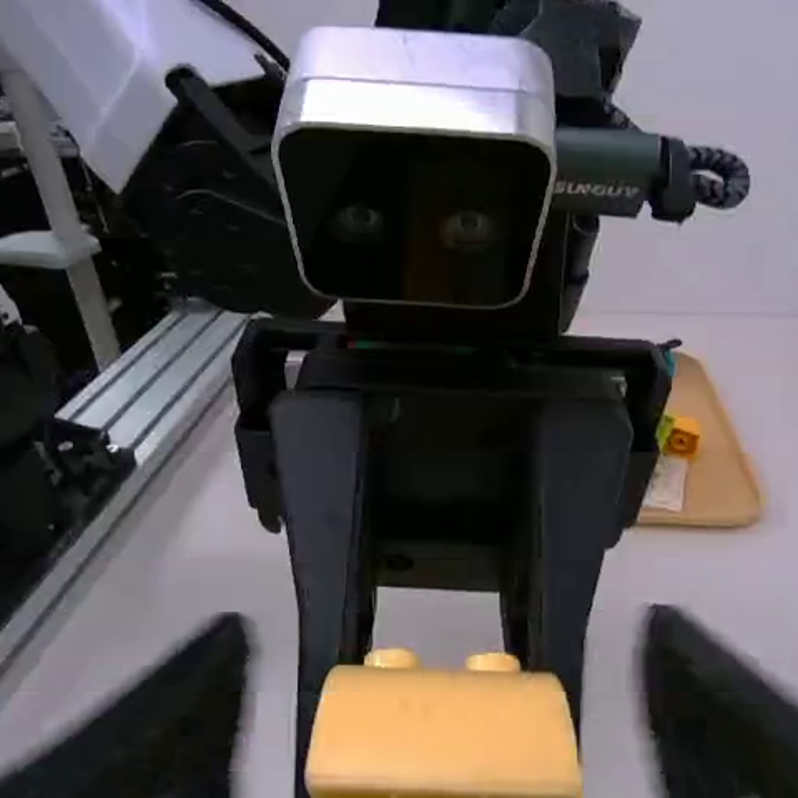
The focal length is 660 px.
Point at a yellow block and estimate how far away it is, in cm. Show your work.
Pixel: (398, 732)
Opposite edges: (313, 732), (572, 732)
Size in pixels = 572 - 313 = 259 px
Real size ~ 3.1 cm
Distance from the camera = focal length * real size / size in pixels = 660 * 3.1 / 259 = 7.9 cm
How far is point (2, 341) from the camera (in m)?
0.359
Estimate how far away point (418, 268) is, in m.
0.116
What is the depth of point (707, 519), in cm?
48.4
